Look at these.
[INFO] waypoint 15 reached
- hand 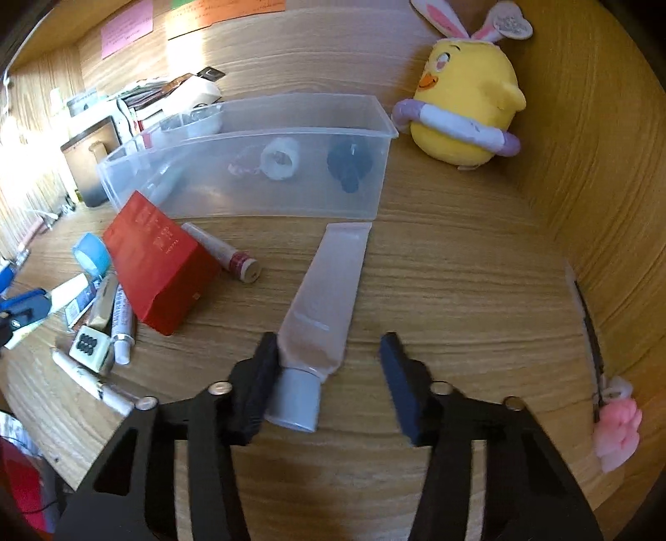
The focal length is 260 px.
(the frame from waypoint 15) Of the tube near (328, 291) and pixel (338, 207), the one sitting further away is pixel (338, 207).
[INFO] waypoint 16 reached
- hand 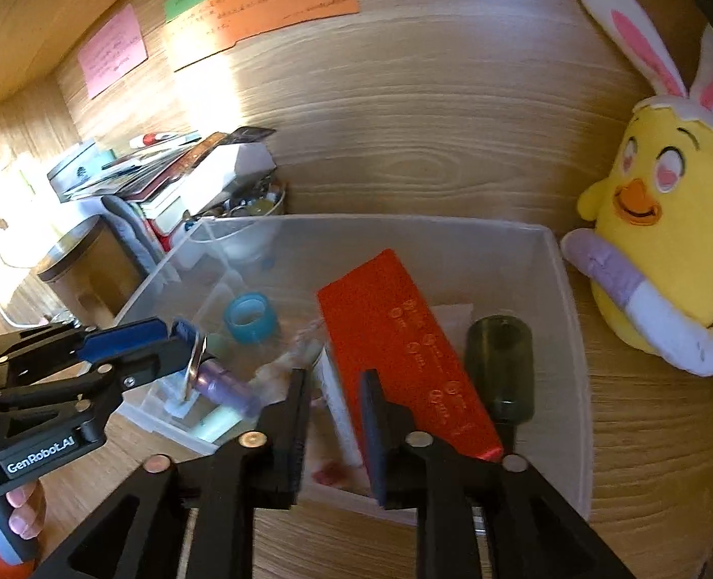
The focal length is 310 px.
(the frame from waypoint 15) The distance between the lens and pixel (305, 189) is 17.8cm.
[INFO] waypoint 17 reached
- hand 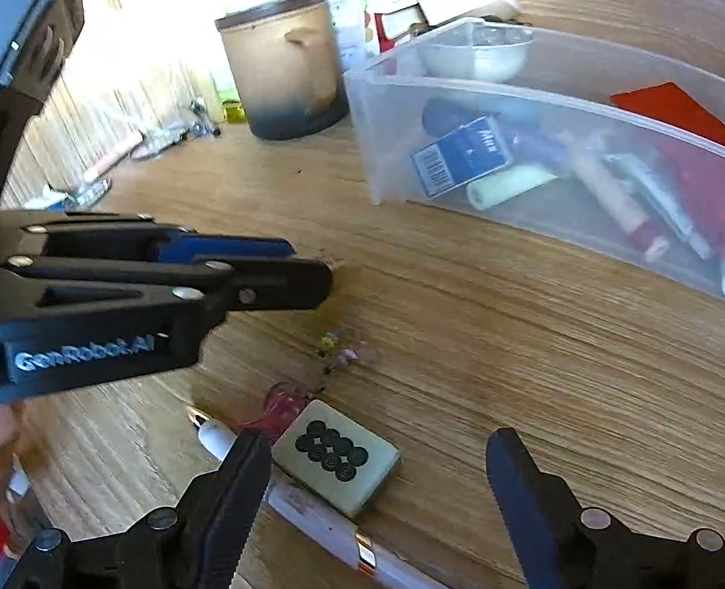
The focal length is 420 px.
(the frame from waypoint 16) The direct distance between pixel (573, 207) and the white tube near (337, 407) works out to 27.3cm.
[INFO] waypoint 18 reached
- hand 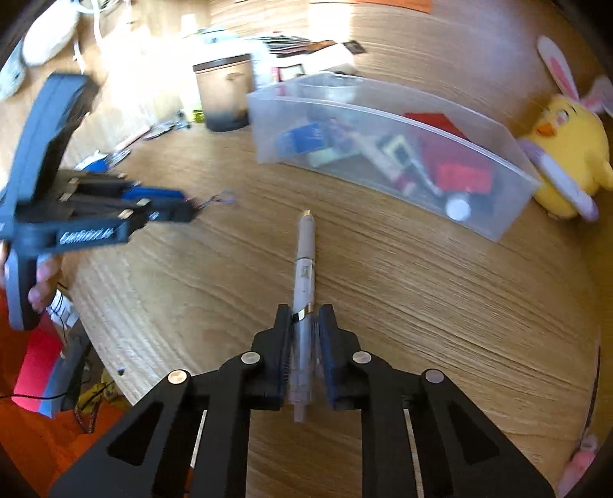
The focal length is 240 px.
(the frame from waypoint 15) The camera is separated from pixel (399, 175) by 25.0cm.
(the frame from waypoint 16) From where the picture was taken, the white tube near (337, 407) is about 15.5cm away.
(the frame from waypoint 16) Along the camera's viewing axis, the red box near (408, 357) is 13.8cm out.
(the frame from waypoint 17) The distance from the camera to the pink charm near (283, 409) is 14.6cm.
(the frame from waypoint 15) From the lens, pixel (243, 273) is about 14.7cm away.
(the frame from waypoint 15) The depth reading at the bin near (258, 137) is 14.4cm.
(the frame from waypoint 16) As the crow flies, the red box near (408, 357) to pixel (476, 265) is 8.9cm.
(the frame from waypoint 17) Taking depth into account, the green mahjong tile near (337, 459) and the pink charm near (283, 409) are 3.8cm apart.
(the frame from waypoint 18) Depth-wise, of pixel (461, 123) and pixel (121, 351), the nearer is pixel (121, 351).
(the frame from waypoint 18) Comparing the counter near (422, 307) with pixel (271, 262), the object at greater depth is pixel (271, 262).
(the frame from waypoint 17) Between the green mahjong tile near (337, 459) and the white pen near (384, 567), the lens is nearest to the white pen.
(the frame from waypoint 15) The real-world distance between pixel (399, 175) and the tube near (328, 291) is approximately 17.3cm.
